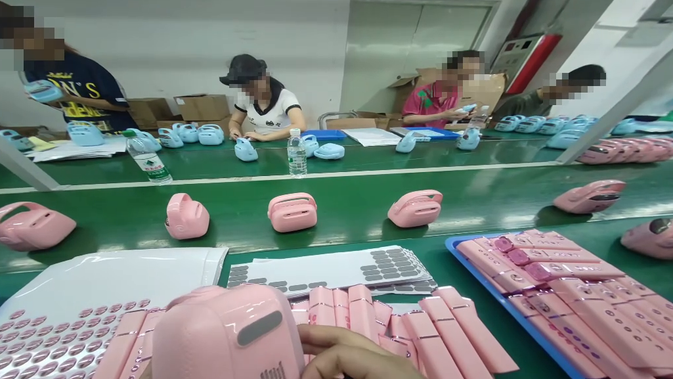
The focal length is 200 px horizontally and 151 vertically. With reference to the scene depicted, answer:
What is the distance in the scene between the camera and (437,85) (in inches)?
52.88

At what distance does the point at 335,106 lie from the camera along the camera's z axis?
121.62 inches

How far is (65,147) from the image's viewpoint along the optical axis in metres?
0.83

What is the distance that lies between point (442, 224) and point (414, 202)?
0.495 ft

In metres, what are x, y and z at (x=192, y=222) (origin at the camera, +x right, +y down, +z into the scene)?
(-0.311, 0.094, 0.395)

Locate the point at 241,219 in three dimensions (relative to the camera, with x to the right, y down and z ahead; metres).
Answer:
(-0.258, 0.107, 0.515)

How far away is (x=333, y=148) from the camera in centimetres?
91.7

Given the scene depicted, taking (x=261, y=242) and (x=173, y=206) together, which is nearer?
(x=173, y=206)

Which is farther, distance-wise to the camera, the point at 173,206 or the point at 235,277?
the point at 173,206

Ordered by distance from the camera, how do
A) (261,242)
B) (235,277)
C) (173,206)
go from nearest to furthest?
(235,277), (173,206), (261,242)

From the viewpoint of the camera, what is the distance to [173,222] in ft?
1.22

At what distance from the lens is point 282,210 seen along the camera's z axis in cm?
43.9

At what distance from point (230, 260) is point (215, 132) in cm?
99.4

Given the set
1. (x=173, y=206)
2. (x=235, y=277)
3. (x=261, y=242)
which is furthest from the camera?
(x=261, y=242)

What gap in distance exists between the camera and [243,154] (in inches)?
33.51

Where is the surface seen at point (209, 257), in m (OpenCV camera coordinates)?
(-0.255, 0.179, 0.365)

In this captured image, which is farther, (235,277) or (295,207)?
(295,207)

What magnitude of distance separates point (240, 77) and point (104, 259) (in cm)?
115.7

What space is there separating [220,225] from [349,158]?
0.69m

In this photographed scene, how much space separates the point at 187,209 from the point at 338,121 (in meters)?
1.80

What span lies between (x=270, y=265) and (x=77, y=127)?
1488 mm

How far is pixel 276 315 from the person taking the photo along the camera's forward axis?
11.4 centimetres

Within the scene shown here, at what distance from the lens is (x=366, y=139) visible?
4.156 ft
